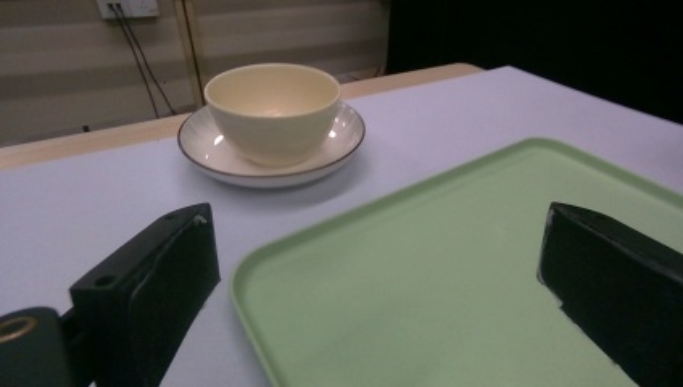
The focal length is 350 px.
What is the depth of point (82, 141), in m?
0.41
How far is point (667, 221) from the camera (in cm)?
30.5
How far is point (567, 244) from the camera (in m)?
0.08
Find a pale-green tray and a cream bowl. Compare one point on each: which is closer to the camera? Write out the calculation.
Pale-green tray: pixel (395, 299), depth ≈ 22.7 cm
Cream bowl: pixel (271, 100), depth ≈ 36.9 cm
Comparison: 22.7 < 36.9
Answer: pale-green tray
